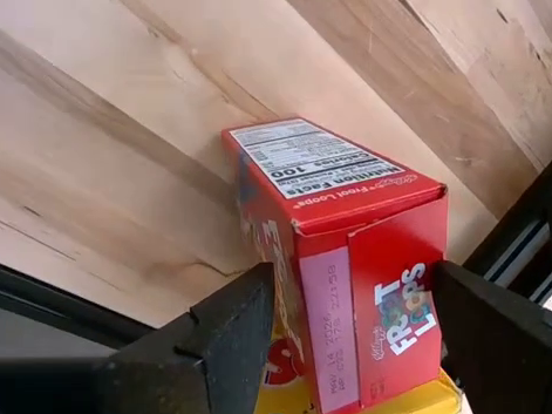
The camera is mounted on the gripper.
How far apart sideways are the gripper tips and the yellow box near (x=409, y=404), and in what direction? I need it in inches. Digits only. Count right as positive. +0.7
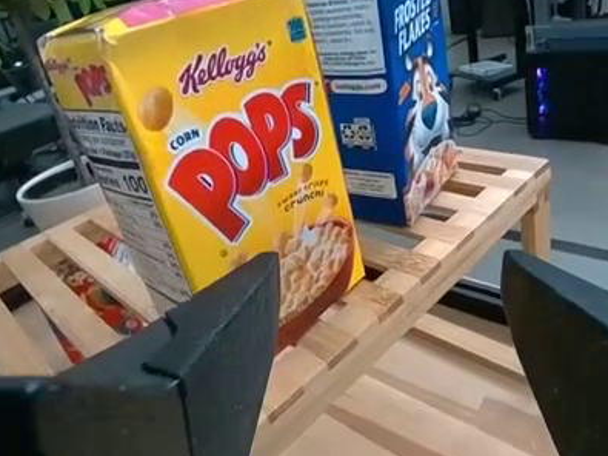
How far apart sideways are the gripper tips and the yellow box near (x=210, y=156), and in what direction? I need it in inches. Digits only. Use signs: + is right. -2.1
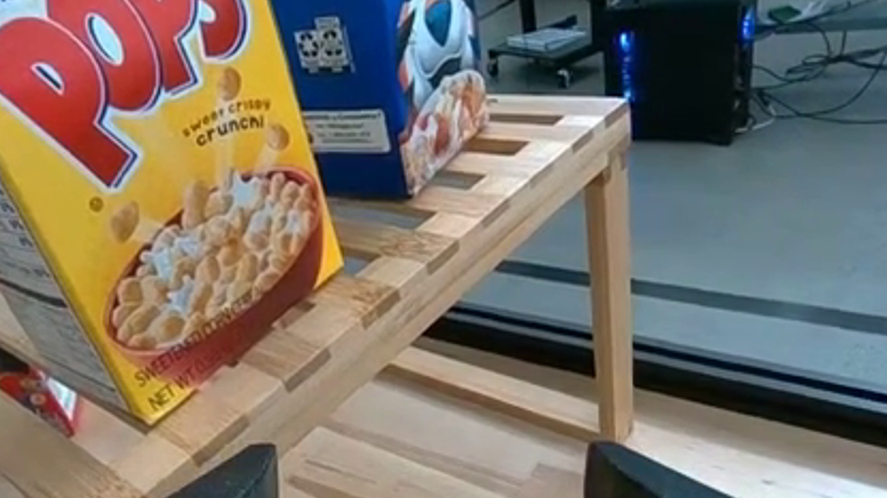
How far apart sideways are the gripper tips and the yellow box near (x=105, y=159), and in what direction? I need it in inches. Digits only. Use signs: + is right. -2.5
